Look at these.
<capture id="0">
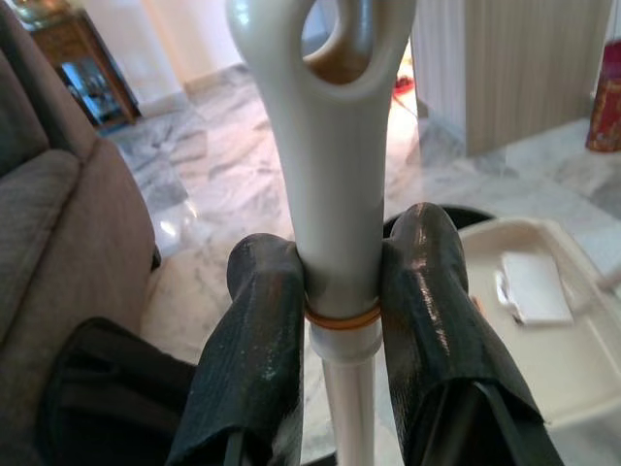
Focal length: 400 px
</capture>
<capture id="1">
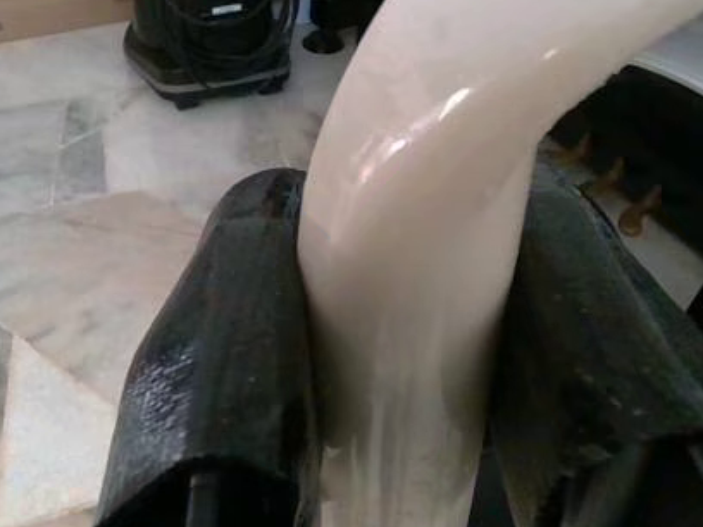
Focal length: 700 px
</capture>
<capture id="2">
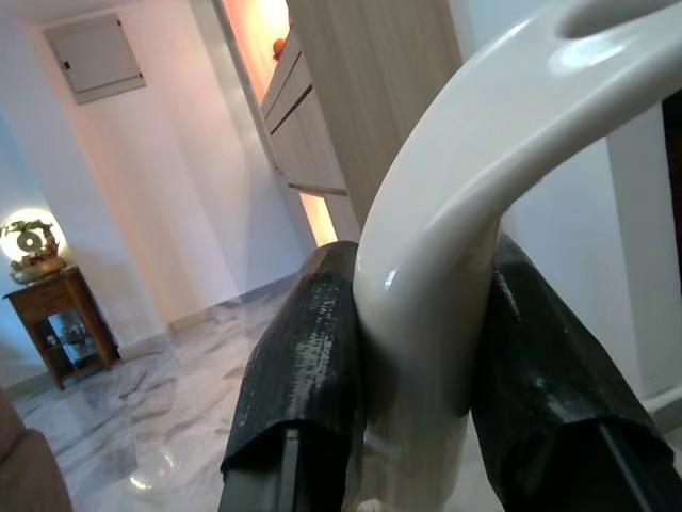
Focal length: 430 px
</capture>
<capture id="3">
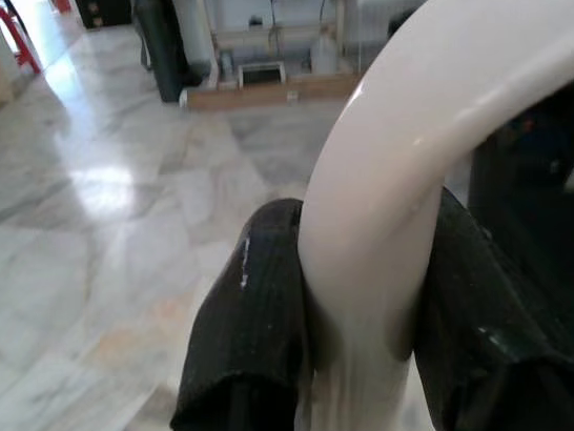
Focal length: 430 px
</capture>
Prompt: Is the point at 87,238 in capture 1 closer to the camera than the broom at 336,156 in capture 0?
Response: no

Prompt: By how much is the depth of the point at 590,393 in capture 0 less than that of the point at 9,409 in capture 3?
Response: 484 millimetres

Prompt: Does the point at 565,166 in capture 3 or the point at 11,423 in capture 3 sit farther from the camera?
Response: the point at 565,166 in capture 3

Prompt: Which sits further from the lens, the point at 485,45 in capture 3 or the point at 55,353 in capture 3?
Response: the point at 55,353 in capture 3

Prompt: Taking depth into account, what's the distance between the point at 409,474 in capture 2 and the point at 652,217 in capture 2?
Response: 1095 millimetres

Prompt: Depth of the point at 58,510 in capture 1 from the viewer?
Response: 778 millimetres

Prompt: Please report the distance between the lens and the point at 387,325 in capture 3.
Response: 67 millimetres

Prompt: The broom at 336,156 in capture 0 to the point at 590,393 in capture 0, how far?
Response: 521 millimetres

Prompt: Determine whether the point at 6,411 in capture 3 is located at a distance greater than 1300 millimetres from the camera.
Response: no

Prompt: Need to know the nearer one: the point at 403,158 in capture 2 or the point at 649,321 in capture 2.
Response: the point at 403,158 in capture 2

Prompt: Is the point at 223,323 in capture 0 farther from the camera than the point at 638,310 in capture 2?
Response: no

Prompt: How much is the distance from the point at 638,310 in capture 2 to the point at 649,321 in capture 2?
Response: 45 millimetres

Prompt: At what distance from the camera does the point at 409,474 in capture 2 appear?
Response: 84 millimetres

